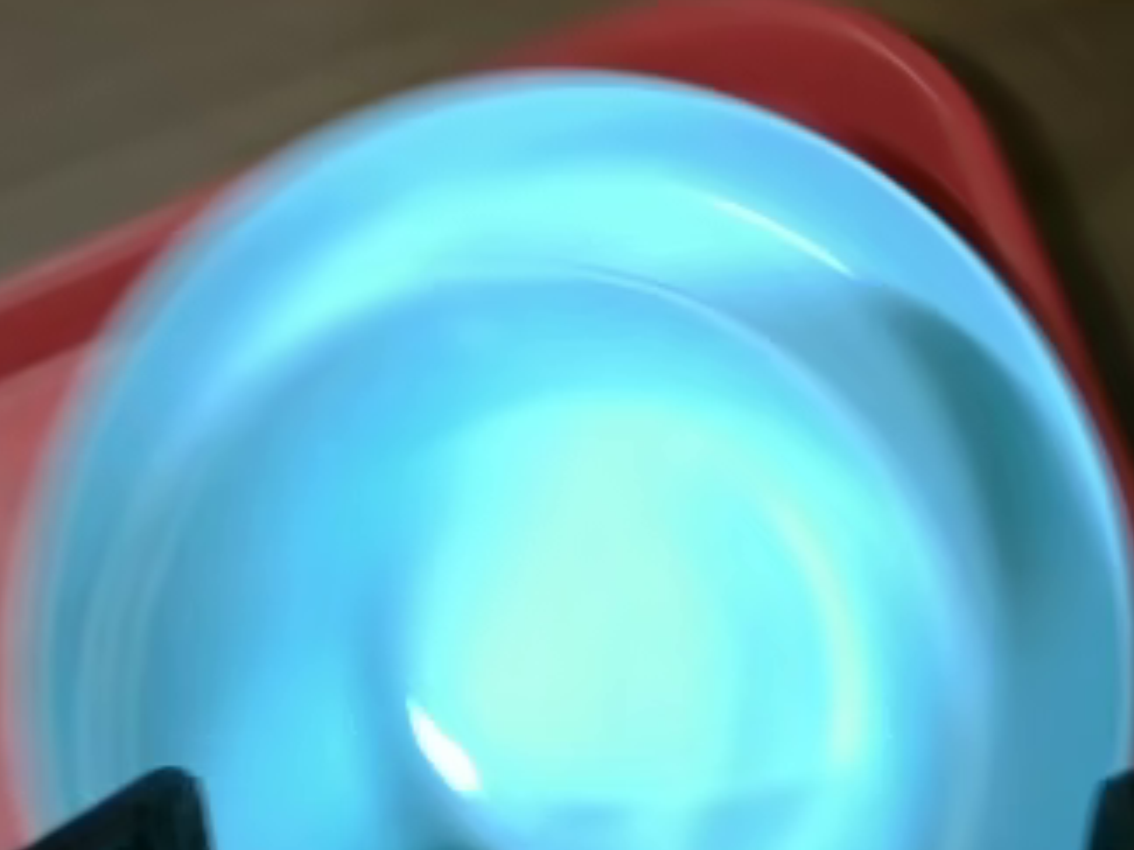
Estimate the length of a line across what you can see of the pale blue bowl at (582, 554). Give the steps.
Physical span: about 18.1 cm
Edge pixels: (26, 557), (1128, 557)
Span in pixels = 1128 - 26 = 1102 px
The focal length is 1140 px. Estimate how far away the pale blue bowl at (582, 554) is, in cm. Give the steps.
Depth = focal length * physical span / span in pixels = 1140 * 18.1 / 1102 = 18.7 cm
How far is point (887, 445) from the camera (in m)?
0.18
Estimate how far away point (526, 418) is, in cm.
20.2
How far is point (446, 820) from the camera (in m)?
0.20
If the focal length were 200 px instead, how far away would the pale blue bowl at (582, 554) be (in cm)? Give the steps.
Depth = focal length * physical span / span in pixels = 200 * 18.1 / 1102 = 3.3 cm
